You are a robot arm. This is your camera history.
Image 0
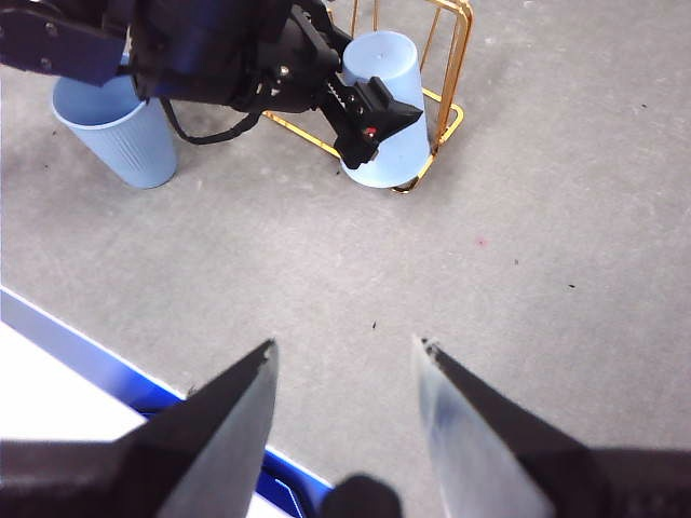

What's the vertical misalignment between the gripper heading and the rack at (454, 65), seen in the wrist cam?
7.4 cm up
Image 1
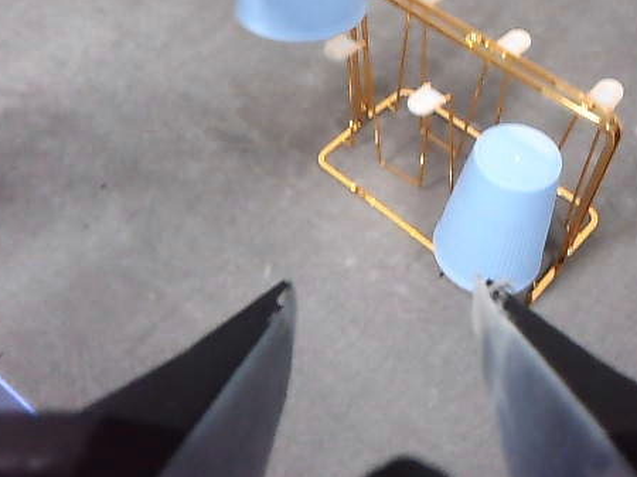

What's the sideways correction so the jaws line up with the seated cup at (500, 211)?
6.5 cm to the right
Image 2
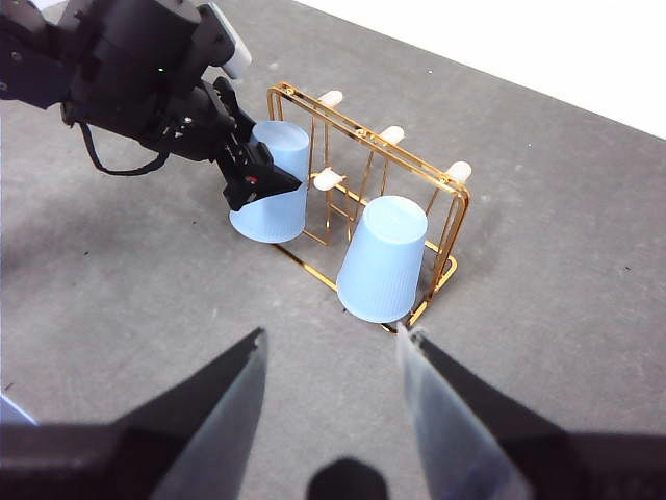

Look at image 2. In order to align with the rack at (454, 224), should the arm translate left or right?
right
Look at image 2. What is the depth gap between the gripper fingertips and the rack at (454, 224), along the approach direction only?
about 29.1 cm
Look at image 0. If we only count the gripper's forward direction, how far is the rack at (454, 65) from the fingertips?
about 33.0 cm
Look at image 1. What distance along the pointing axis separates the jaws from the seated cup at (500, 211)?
about 26.3 cm
